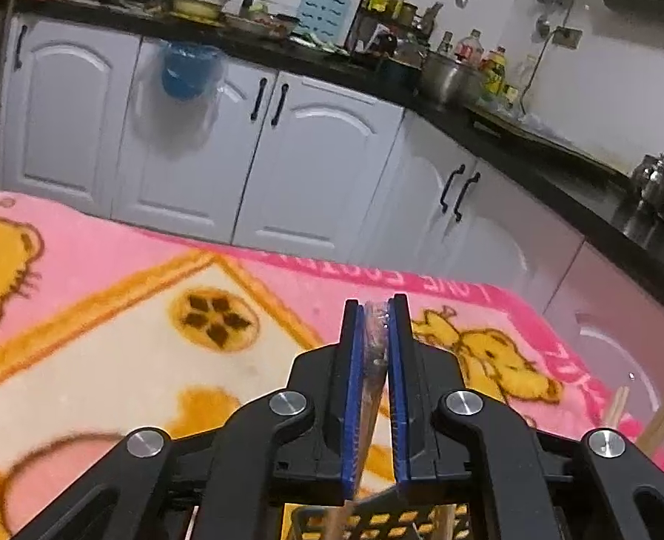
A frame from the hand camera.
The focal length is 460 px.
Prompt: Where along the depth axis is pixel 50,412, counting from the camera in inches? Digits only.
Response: 10.9

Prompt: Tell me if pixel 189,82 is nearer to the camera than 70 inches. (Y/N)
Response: Y

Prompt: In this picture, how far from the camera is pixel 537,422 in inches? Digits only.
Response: 17.2

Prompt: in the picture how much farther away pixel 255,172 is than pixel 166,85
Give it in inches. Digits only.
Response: 10.7

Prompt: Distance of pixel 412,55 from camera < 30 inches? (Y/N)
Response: N

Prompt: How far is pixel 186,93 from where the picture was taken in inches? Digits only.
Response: 43.7

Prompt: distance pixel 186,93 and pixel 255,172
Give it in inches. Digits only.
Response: 13.3

